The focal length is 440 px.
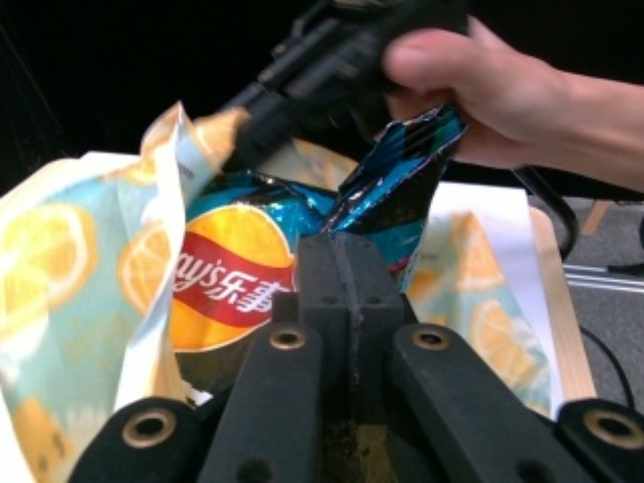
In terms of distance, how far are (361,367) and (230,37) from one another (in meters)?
1.214

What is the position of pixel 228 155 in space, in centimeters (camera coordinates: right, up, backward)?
(-4.3, 3.9, -19.6)

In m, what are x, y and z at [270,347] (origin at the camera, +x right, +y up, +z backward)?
(-0.008, -0.017, -0.071)

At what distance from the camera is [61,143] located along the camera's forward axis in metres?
1.321

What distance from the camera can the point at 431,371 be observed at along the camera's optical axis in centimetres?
6.6

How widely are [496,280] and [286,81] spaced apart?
0.221m

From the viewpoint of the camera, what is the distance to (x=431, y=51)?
18.1 centimetres

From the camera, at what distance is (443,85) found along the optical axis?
0.651 feet

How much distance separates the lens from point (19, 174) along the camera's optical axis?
1.274 metres

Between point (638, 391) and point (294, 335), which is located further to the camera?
point (638, 391)

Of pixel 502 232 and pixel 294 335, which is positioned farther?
pixel 502 232

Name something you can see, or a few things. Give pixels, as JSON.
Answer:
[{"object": "blue crisp packet", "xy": [242, 272]}]

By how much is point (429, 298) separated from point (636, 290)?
1220mm

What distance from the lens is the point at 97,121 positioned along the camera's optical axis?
132.9cm

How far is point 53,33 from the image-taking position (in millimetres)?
1170

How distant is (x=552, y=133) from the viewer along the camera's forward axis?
0.239 meters

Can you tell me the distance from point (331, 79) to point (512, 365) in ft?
0.707

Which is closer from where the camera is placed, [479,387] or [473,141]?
[479,387]
